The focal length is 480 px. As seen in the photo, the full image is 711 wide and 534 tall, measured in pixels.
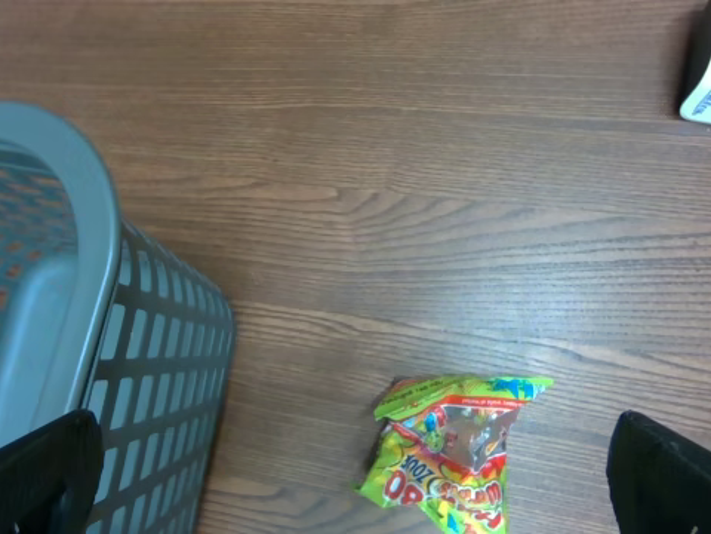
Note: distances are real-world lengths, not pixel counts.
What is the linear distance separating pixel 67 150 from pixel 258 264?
0.28 meters

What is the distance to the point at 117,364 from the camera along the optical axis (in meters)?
0.24

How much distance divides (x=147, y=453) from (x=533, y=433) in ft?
1.02

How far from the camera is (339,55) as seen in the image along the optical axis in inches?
20.08

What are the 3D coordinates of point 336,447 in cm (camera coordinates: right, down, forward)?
(-1.7, 16.4, 43.7)

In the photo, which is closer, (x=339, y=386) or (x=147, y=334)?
(x=147, y=334)

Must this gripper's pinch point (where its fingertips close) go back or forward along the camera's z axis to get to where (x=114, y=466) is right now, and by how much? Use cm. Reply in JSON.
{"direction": "forward", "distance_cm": 15.5}

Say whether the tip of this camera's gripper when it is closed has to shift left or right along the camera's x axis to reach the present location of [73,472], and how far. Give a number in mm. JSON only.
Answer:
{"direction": "left", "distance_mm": 46}

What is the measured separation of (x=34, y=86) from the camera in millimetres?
558

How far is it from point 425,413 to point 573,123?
1.003ft

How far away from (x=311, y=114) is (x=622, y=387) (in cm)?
39.0

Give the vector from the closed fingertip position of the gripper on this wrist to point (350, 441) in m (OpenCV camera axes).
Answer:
(-0.002, 0.124, 0.342)

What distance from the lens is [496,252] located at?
449 mm

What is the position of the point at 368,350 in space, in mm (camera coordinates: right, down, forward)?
(12, 78, 449)

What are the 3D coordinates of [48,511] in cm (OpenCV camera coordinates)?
(-5.2, 4.1, 7.9)

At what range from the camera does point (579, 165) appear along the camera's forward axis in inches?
17.85

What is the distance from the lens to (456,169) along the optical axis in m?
0.47

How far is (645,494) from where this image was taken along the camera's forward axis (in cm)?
8.3

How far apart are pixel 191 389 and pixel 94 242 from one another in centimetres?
18.8

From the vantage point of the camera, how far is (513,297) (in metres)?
0.44

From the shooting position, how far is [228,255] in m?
0.49

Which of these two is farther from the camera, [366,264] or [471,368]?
[366,264]

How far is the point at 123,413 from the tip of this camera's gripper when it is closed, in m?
0.20

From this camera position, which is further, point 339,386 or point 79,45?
point 79,45

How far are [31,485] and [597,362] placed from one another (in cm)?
43.8

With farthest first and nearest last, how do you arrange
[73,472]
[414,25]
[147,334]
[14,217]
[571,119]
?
[414,25]
[571,119]
[14,217]
[147,334]
[73,472]

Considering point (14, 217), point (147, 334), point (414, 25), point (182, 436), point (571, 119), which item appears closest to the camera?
point (147, 334)
